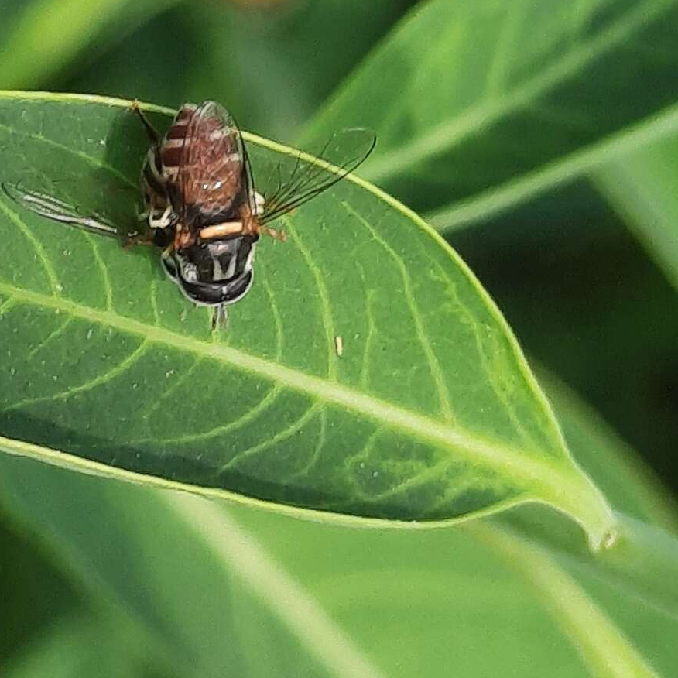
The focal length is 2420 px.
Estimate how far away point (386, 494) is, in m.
0.065
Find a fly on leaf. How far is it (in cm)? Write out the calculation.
Pixel: (210, 201)
Edges: (42, 217), (369, 154)
Span in the image = √((369 - 42)² + (217 - 154)²) = 333 px
True span ≈ 1.1 cm
Depth = focal length × true span / span in the image = 2420 × 1.1 / 333 = 8.0 cm
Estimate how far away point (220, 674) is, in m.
0.083
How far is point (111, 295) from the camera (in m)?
0.066
